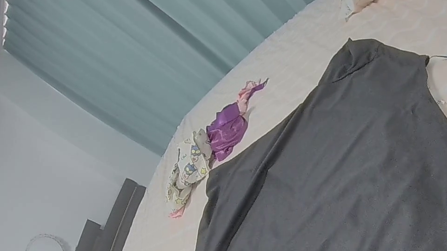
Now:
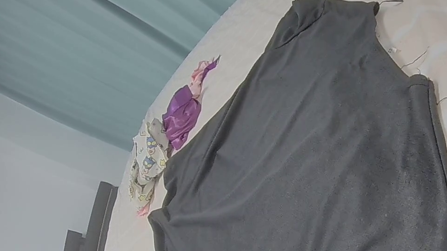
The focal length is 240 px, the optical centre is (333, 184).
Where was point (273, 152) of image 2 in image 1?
[328, 177]
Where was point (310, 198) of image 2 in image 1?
[365, 220]
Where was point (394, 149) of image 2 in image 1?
[441, 188]
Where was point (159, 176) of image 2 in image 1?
[198, 183]
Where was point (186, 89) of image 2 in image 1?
[234, 106]
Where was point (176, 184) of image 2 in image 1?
[218, 193]
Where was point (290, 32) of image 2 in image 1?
[344, 70]
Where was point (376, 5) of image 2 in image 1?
[426, 58]
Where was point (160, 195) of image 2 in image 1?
[199, 201]
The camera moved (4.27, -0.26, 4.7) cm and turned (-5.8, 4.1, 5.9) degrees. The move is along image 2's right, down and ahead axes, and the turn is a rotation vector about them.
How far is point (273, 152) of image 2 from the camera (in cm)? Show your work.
Match in image 1: (328, 177)
Lens distortion: small
Corrected for the turn = (328, 177) rotated by (5.8, -4.1, -5.9) degrees = (309, 154)
Shift in x = 309 − 273 = 36 px
Pixels from centre = 309 − 333 = -24 px
Depth = (focal length × move right − pixels from centre × move ahead) / shift = (240 × 4.27 − (-24) × 4.7) / 36 = (1024.8 − (-112.8)) / 36 = 1137.6 / 36 = 31.6 cm
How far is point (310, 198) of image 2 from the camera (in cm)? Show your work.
Match in image 1: (365, 220)
Lens distortion: small
Corrected for the turn = (365, 220) rotated by (5.8, -4.1, -5.9) degrees = (350, 193)
Shift in x = 350 − 310 = 40 px
Pixels from centre = 350 − 333 = 17 px
Depth = (focal length × move right − pixels from centre × move ahead) / shift = (240 × 4.27 − 17 × 4.7) / 40 = (1024.8 − 79.9) / 40 = 944.9 / 40 = 23.6 cm
